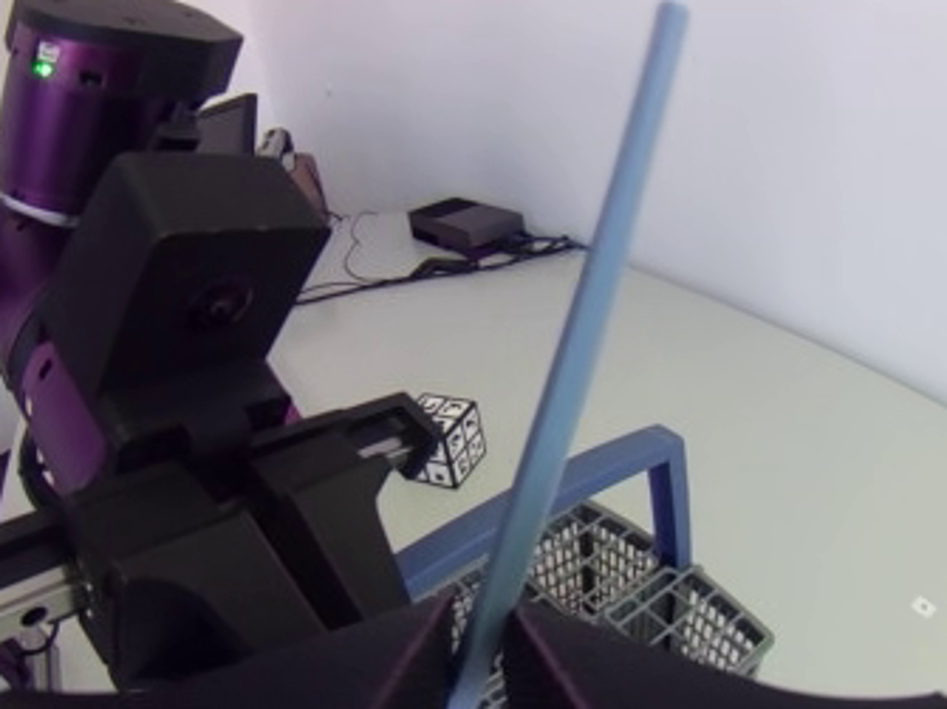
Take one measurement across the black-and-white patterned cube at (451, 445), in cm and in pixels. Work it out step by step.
True size ≈ 8.0 cm
Endpoints: (450, 487), (453, 399)
Apparent size = √((453 − 450)² + (487 − 399)²) = 88 px
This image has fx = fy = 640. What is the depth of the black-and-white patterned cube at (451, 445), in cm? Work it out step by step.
Distance from the camera = focal length × true size ÷ apparent size = 640 × 8.0 ÷ 88 = 58.2 cm
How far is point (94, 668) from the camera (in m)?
0.468
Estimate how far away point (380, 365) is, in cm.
81.7
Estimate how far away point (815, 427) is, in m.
0.573
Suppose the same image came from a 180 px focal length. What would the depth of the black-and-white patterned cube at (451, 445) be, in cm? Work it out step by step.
Distance from the camera = focal length × true size ÷ apparent size = 180 × 8.0 ÷ 88 = 16.4 cm
